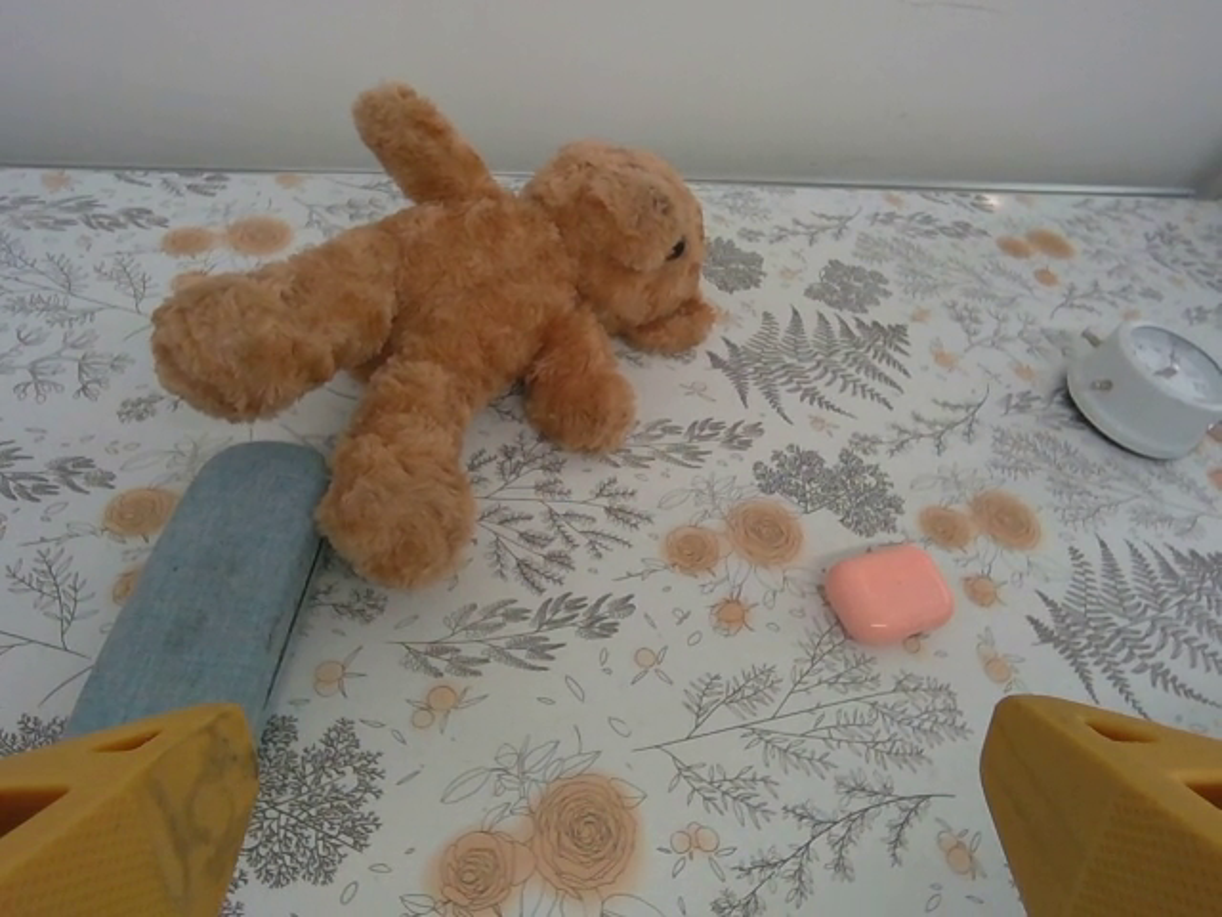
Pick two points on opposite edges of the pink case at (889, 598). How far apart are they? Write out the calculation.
Physical size ~ 4.4 cm
Edges: (873, 551), (904, 639)
Size in the image = sqrt((904 - 873)**2 + (639 - 551)**2) = 93 px
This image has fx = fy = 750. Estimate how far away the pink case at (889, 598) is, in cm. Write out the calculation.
Distance from the camera = focal length * physical size / size in the image = 750 * 4.4 / 93 = 35.5 cm
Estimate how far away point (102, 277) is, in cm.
43.4
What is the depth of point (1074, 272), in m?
0.604
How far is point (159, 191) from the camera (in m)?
0.490
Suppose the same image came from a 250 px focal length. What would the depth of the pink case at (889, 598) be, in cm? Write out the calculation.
Distance from the camera = focal length * physical size / size in the image = 250 * 4.4 / 93 = 11.8 cm
